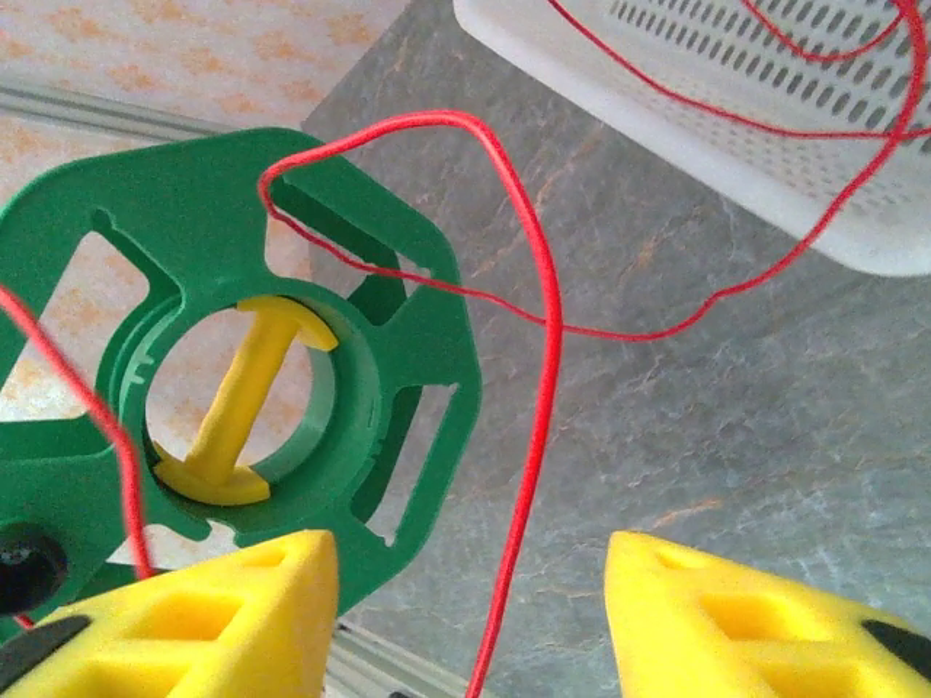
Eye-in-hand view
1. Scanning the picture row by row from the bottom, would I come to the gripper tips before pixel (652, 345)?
yes
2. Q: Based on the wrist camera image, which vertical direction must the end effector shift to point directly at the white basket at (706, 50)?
up
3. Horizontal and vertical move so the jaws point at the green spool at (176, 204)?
left: 12.3cm / up: 2.2cm
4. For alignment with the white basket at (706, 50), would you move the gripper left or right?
right
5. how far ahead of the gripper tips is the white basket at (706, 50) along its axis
about 32.3cm
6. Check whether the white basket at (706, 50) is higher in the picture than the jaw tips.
yes
